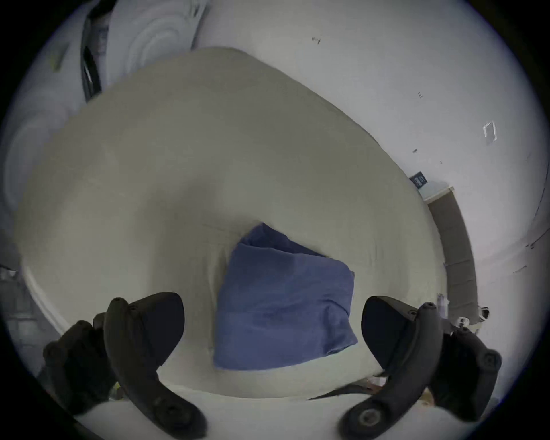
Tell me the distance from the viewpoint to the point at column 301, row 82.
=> 68.1cm
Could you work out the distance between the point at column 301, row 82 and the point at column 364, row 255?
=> 91.4cm
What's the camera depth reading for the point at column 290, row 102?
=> 46.1cm
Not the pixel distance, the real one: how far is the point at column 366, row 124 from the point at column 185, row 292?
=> 115.7cm
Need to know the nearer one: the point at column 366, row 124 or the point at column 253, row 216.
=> the point at column 253, row 216
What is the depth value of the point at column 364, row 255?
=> 33.4cm
